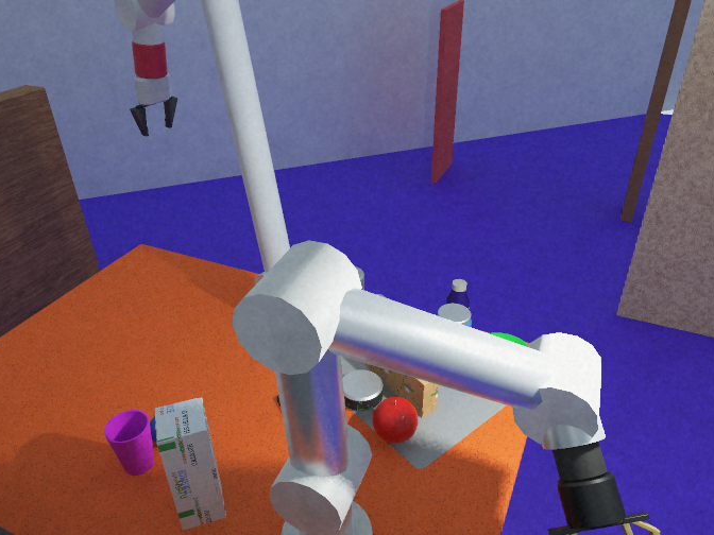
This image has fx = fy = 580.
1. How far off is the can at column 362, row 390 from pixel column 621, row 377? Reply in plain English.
The direct distance between pixel column 621, row 377 and the can at column 362, row 390 works out to 148.7 cm.
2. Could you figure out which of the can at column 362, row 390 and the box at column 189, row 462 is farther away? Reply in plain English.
Of the can at column 362, row 390 and the box at column 189, row 462, the more distant from the viewpoint is the can.
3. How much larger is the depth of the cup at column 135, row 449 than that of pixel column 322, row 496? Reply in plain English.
The depth offset of the cup at column 135, row 449 relative to pixel column 322, row 496 is 23.7 cm.
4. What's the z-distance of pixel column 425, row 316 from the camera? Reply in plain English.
Pixel column 425, row 316 is at a depth of 67.3 cm.
